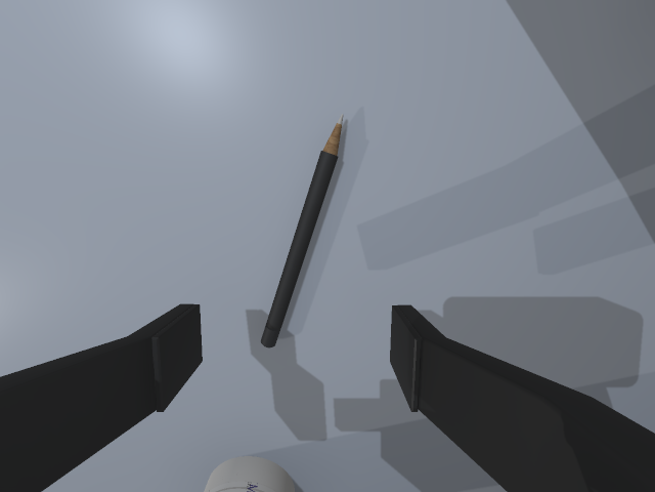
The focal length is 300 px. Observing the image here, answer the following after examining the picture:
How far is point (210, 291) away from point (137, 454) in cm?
11.8

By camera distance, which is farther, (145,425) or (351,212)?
(145,425)

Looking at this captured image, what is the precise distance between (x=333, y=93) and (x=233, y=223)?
74mm

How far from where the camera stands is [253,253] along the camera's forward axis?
0.490 feet

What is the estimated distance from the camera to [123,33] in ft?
0.412

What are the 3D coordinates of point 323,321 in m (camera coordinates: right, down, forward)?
(-0.002, 0.039, 0.159)

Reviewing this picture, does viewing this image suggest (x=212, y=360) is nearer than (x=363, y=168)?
No

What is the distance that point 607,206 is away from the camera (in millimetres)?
143

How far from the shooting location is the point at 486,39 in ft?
0.412

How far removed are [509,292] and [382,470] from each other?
0.426 feet

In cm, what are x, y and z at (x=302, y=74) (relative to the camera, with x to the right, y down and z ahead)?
(-1.1, -7.3, 12.9)

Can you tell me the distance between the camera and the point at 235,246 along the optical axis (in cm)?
14.9

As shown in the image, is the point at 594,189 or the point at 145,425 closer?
the point at 594,189

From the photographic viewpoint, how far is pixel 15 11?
124 mm

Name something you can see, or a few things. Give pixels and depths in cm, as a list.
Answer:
- pen (302, 236): 13.9 cm

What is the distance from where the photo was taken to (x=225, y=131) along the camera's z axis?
0.135 m

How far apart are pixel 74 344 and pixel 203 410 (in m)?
0.077

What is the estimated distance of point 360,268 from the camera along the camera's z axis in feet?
0.496
